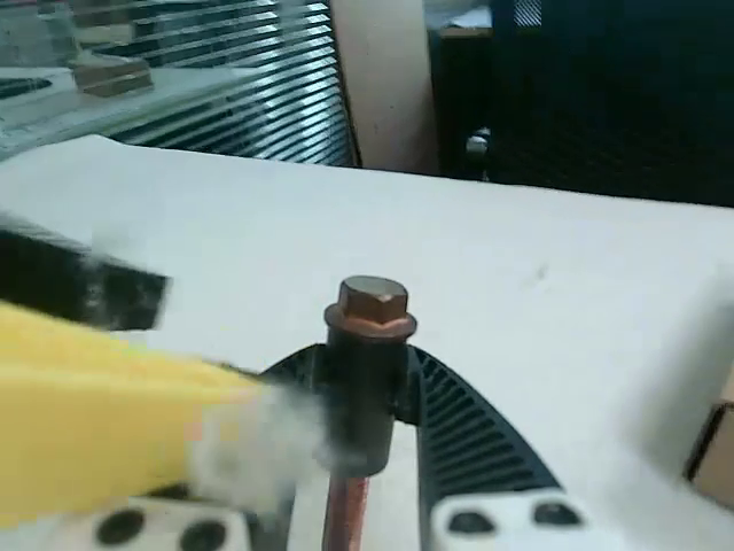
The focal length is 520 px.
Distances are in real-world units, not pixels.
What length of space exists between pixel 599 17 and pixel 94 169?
25.27 inches

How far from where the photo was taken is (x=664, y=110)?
0.636m

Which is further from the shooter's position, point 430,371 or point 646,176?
point 646,176

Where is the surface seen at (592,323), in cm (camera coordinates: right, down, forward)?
(12.3, 2.7, 29.8)

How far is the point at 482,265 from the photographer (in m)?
0.368

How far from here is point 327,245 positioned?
1.358ft

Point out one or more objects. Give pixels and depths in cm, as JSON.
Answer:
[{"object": "black sleeve", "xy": [364, 392], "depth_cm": 12.0}]

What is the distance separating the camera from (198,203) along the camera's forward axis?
514mm

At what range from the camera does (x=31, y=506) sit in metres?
0.066

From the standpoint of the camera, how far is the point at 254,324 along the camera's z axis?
0.321 m

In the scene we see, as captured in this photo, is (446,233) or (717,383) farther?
(446,233)

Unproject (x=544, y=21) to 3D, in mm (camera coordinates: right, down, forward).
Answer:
(209, -321, 654)

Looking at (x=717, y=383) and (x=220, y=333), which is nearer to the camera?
(x=717, y=383)

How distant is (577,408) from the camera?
240 mm

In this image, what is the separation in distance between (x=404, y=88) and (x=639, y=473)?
4.814 feet

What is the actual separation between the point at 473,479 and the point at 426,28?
1.612 metres

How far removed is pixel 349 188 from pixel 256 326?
23.4cm

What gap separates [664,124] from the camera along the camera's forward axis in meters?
0.644
